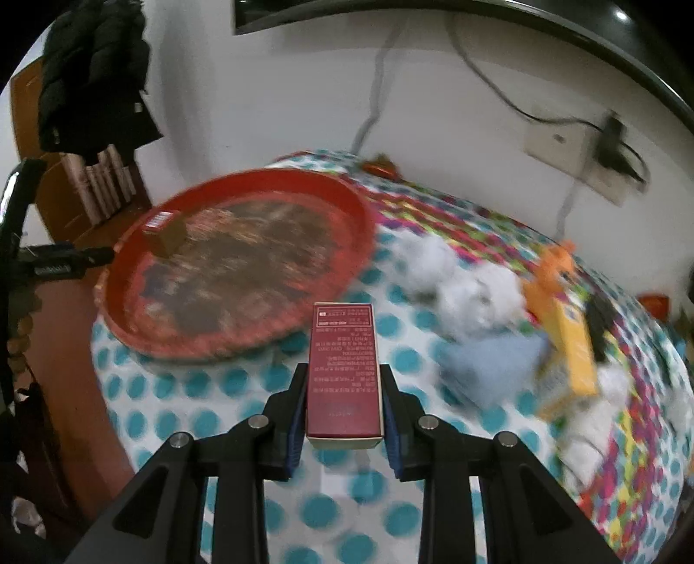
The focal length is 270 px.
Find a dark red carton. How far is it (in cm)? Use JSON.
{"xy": [343, 396], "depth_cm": 9.8}
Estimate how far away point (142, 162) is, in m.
1.201
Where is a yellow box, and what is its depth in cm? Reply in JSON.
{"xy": [560, 382], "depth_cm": 13.5}
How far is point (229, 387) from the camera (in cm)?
18.1
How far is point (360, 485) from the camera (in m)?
0.137
